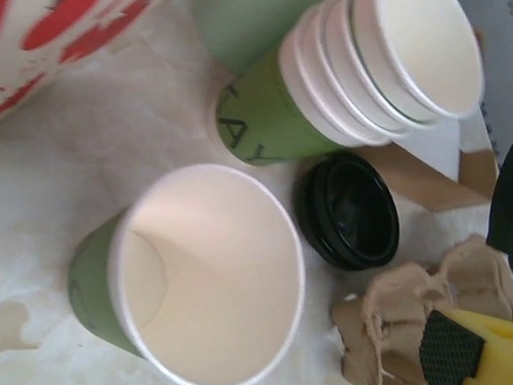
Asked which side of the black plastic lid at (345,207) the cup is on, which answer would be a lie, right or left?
Right.

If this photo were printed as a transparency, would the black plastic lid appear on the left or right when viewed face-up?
Right.

